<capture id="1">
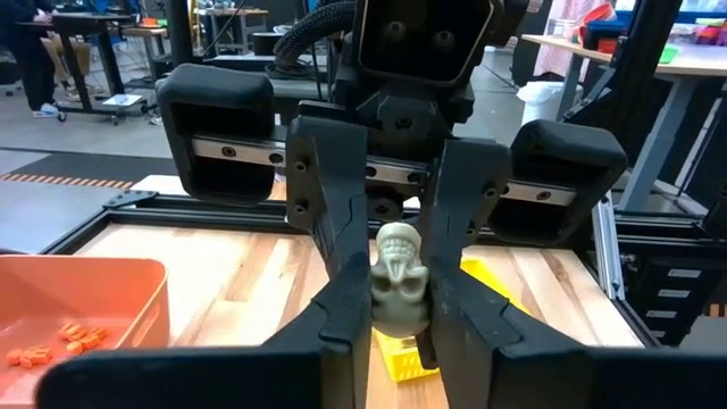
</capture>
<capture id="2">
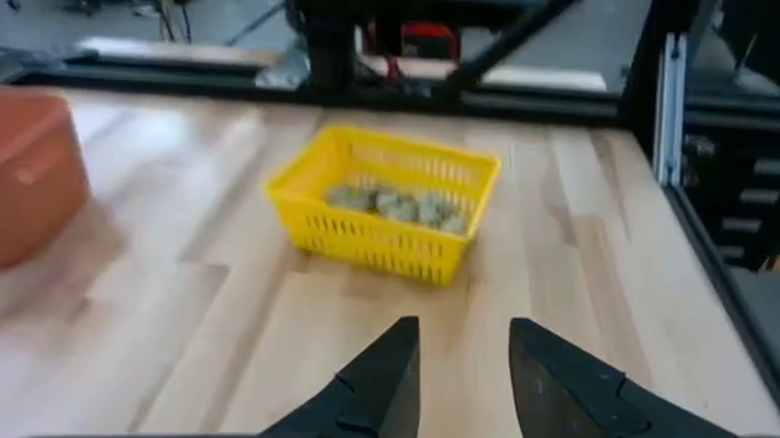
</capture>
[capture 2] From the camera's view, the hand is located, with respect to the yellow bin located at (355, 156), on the right.
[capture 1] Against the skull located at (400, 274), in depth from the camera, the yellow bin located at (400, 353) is farther.
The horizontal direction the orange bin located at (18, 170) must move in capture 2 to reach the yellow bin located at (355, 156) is right.
